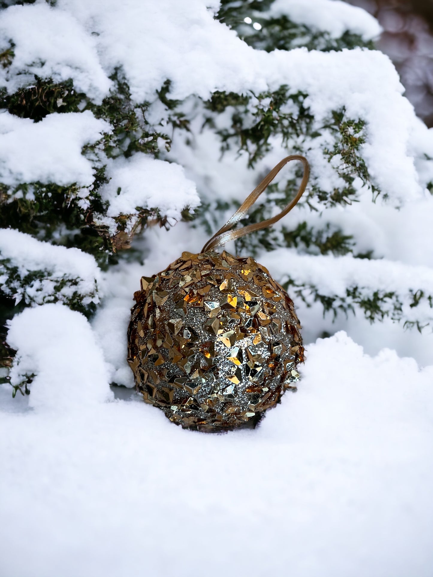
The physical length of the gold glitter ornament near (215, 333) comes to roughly 121 millimetres.
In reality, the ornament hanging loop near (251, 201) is 17 millimetres wide.
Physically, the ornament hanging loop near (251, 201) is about 65 millimetres in length.
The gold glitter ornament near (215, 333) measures 74 millimetres across.
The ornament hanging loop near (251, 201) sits 288 millimetres from the camera.
